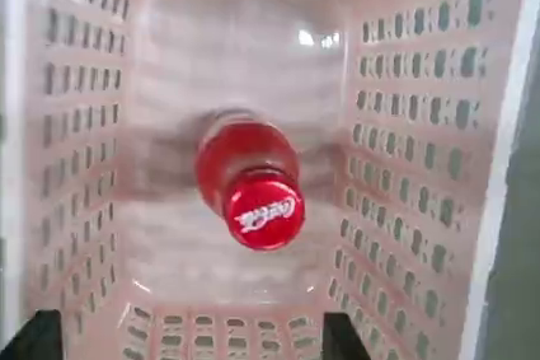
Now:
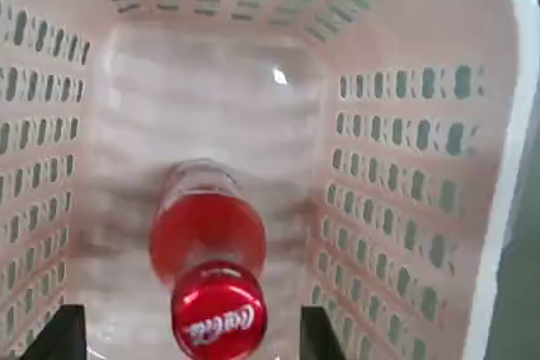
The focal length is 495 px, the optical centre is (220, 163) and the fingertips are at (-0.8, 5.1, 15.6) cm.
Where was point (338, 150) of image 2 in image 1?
[362, 92]
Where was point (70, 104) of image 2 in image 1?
[115, 56]
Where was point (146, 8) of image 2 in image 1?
out of view
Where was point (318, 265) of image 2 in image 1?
[346, 201]
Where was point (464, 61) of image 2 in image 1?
out of view
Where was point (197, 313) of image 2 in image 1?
[246, 205]
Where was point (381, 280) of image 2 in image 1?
[404, 202]
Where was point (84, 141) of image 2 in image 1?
[126, 93]
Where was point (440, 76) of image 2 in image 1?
[454, 8]
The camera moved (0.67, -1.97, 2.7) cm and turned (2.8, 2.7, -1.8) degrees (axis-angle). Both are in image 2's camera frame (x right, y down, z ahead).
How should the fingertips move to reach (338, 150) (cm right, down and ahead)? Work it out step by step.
Match in image 1: (362, 92)
Lens distortion: small
Without the rotation = (362, 92) rotated by (-2.8, -2.7, 1.8) degrees = (338, 121)
Disparity in y = 121 − 150 = -29 px
Pixels from centre = 121 − 163 = -42 px
Depth = (focal length × move down − pixels from centre × move ahead) / disparity = (495 × (-1.97) − (-42) × 2.7) / (-29) = (-975.15 − (-113.4)) / (-29) = -861.75 / (-29) = 29.7 cm
Right of the camera = (x − centre x) × depth / focal length = (338 − 220) × 29.7 / 495 = 7.1 cm
Down from the camera = (y − centre y) × depth / focal length = (150 − 163) × 29.7 / 495 = -0.8 cm
Offset = (right, down, depth) − fingertips = (7.1, -0.8, 29.7) − (-0.8, 5.1, 15.6) = (7.9, -5.9, 14.1) cm
Between the fingers? no
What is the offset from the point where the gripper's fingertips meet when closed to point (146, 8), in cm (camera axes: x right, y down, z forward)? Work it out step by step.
Match in image 1: out of view, so can't triangulate
Depth by eye ≈ 28.5 cm
Right of the camera = (x − centre x) × depth / focal length = (146 − 220) × 28.5 / 495 = -4.3 cm
Down from the camera = (y − centre y) × depth / focal length = (8 − 163) × 28.5 / 495 = -8.9 cm
Offset = (right, down, depth) − fingertips = (-4.3, -8.9, 28.5) − (-0.8, 5.1, 15.6) = (-3.5, -14.0, 12.9) cm
Between the fingers? no
